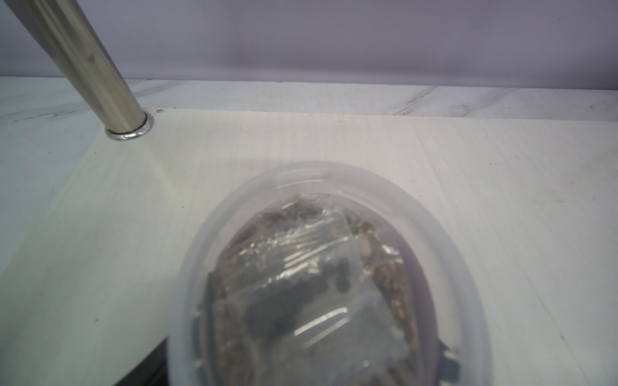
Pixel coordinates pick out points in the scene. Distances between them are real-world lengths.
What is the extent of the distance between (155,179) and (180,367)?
107 mm

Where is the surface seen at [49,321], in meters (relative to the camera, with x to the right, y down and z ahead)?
(-0.110, 0.053, 0.094)

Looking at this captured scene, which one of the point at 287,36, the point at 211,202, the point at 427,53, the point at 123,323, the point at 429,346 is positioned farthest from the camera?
the point at 427,53

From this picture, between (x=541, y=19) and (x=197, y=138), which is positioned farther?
(x=541, y=19)

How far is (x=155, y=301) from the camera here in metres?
0.101

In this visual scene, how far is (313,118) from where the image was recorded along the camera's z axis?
18.1cm

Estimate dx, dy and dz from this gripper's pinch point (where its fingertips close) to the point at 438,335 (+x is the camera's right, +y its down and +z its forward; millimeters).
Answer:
(63, 13, 7)

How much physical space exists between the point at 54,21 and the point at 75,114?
0.215 meters

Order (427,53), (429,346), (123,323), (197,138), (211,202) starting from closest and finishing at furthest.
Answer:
(429,346), (123,323), (211,202), (197,138), (427,53)

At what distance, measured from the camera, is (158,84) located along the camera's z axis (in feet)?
0.989

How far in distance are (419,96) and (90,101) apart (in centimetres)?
37.2

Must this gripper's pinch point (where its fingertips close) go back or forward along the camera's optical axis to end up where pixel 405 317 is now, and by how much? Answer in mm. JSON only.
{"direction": "back", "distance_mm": 37}

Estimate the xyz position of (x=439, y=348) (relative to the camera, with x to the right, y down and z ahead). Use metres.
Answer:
(0.045, 0.049, 0.072)

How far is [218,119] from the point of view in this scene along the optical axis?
0.564ft

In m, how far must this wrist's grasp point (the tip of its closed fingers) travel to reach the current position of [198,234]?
0.068

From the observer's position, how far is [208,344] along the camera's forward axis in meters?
0.066

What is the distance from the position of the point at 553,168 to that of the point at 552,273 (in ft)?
0.304

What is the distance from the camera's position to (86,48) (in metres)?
0.115

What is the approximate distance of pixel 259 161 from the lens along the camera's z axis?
151 millimetres

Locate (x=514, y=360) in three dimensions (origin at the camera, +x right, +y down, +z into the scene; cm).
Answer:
(9.6, 7.3, 9.9)

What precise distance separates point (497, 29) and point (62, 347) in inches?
21.12

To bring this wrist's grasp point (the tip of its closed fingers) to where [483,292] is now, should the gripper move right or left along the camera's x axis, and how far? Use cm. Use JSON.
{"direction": "right", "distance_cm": 9.5}

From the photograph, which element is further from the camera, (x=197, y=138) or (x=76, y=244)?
(x=197, y=138)

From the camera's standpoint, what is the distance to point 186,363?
0.225 ft

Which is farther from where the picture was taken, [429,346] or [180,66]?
[180,66]

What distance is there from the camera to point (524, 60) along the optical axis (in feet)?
1.194

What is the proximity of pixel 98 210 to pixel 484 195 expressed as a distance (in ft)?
0.795
